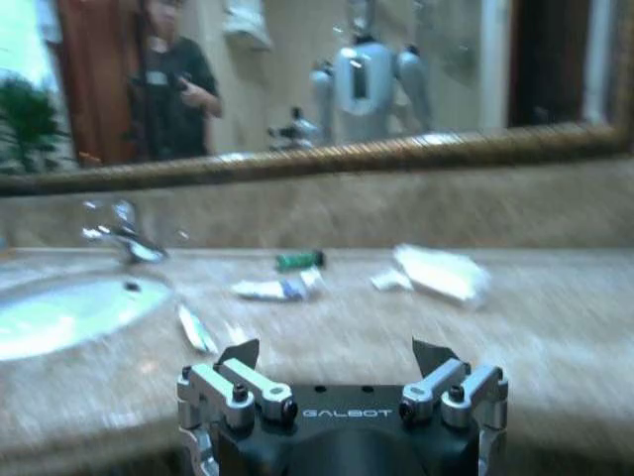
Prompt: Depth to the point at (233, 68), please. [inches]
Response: The depth is 95.9 inches.

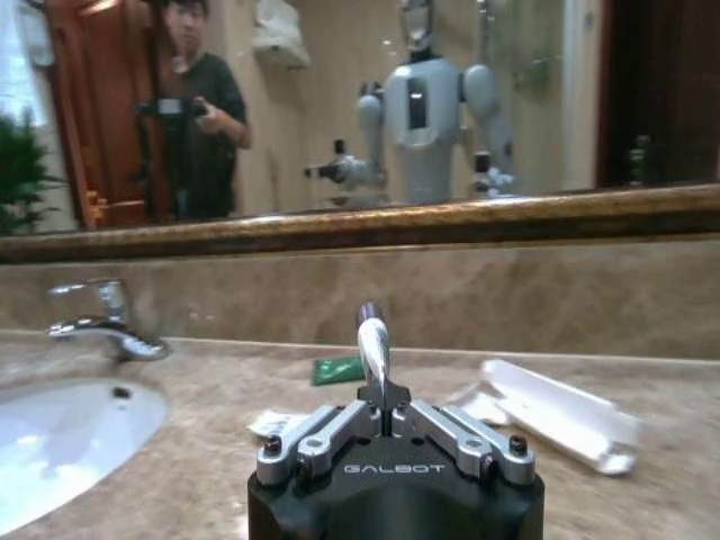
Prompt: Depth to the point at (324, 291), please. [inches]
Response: The depth is 22.8 inches.

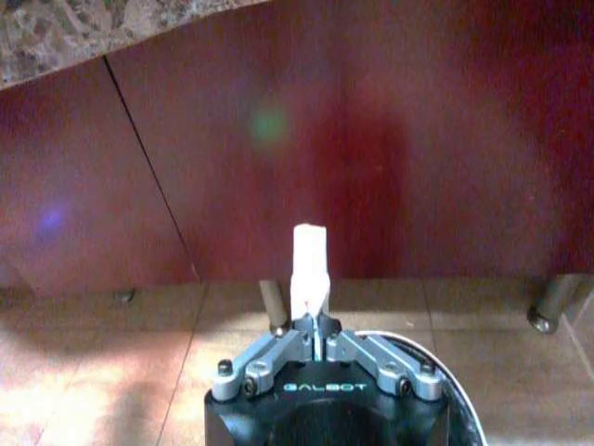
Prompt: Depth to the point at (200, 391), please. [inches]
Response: The depth is 29.3 inches.

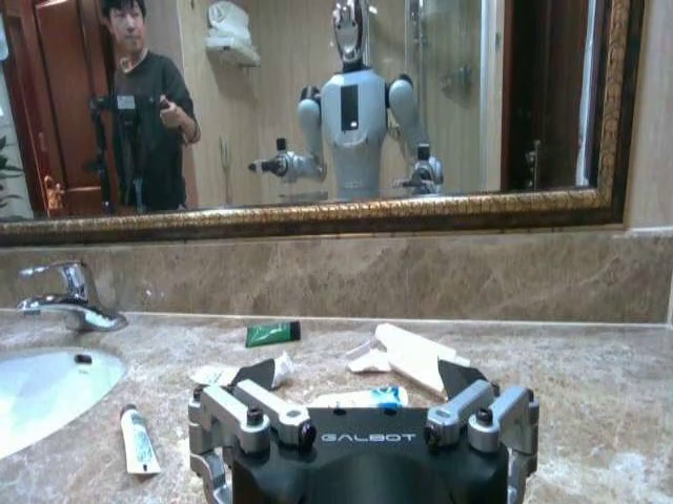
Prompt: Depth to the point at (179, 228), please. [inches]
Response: The depth is 26.5 inches.

